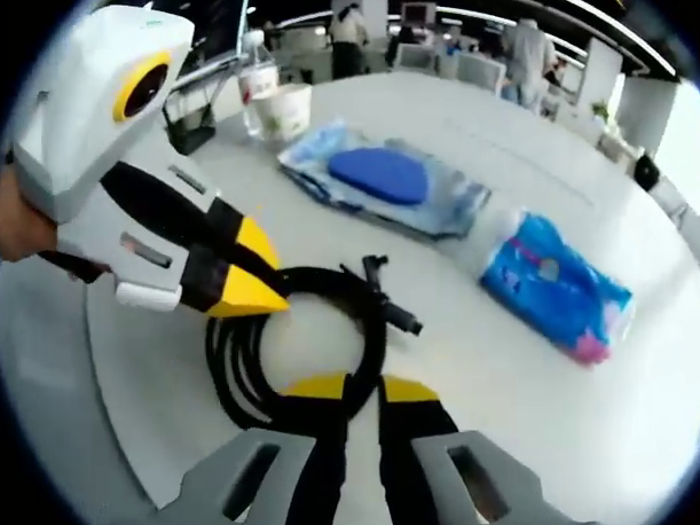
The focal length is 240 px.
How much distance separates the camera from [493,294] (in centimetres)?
15.2

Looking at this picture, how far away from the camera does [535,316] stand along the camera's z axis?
0.129m

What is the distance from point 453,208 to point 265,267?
0.152 meters

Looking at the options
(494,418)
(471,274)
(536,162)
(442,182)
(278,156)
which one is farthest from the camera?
(536,162)

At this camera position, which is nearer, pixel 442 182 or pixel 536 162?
pixel 442 182

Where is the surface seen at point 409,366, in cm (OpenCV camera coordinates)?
(3.4, 5.9, 12.7)

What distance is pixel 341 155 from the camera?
24.7 cm

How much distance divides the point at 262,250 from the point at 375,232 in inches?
3.59

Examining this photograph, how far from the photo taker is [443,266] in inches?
6.63

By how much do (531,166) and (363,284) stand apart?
1.098 ft

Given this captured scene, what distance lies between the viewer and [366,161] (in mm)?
237

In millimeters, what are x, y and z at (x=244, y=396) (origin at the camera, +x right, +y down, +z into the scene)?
(-60, 75, 113)

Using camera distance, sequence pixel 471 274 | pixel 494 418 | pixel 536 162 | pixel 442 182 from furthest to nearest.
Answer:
pixel 536 162
pixel 442 182
pixel 471 274
pixel 494 418

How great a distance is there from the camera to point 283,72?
322.7cm

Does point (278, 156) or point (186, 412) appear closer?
point (186, 412)

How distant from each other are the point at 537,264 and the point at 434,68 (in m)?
2.790

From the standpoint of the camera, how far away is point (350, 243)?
185 mm

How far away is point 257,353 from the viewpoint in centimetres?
12.8

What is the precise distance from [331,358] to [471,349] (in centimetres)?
8.5

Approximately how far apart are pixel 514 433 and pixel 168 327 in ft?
0.815

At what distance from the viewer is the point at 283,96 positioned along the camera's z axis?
221 mm

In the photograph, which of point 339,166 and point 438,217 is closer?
point 438,217

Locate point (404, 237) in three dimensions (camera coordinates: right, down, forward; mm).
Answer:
(43, -19, 186)
